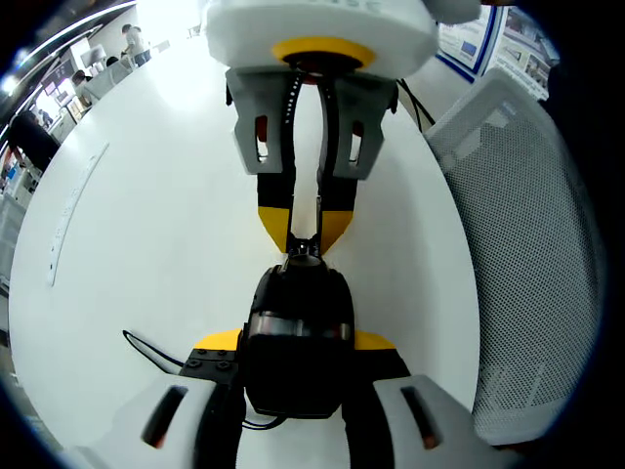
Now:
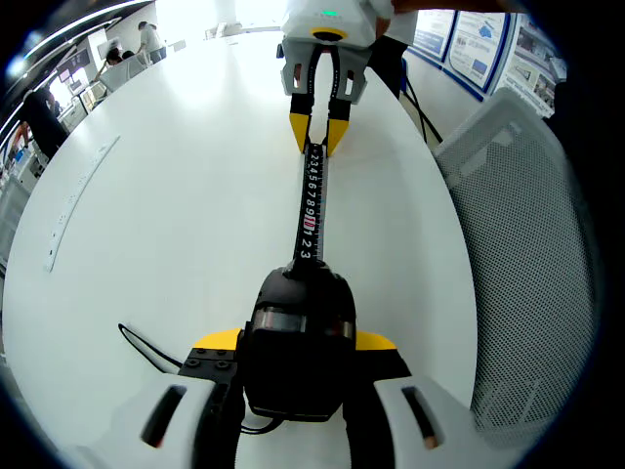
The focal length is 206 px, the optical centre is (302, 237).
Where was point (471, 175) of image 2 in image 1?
[465, 158]
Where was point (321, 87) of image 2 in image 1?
hidden
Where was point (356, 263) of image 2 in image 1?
[352, 256]
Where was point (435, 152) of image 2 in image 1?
[427, 135]
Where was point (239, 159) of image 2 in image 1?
[228, 158]
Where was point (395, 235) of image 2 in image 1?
[391, 225]
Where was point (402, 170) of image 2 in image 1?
[395, 157]
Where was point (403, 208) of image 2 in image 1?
[397, 196]
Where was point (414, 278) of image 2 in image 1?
[412, 268]
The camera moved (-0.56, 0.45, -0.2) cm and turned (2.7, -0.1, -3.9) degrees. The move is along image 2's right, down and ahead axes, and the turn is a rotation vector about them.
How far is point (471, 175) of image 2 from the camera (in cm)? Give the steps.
Same point in image 1: (465, 158)
Lens distortion: too large to triangulate
Depth ≈ 20.7 cm
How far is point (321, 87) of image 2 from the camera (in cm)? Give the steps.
Same point in image 1: hidden, so can't triangulate
Depth ≈ 32.5 cm
